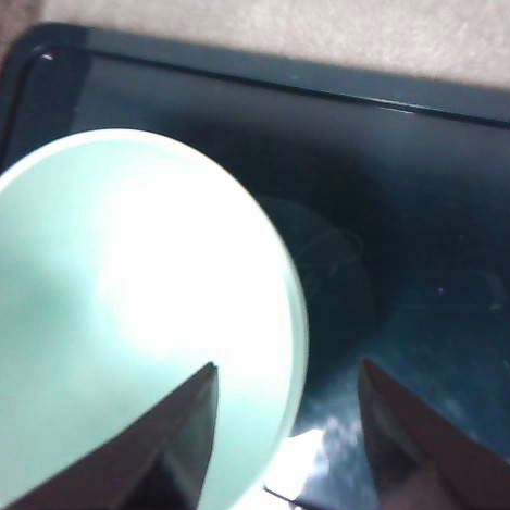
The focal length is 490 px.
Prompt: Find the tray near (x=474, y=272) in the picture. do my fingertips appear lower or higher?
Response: lower

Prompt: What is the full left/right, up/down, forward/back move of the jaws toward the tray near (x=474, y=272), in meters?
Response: 0.061 metres to the right, 0.010 metres up and 0.044 metres forward

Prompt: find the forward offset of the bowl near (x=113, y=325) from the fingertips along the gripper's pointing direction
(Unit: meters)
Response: 0.069 metres

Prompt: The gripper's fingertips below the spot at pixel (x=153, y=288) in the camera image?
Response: yes

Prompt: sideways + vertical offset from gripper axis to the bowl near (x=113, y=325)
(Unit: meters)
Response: 0.069 metres to the left and 0.023 metres down

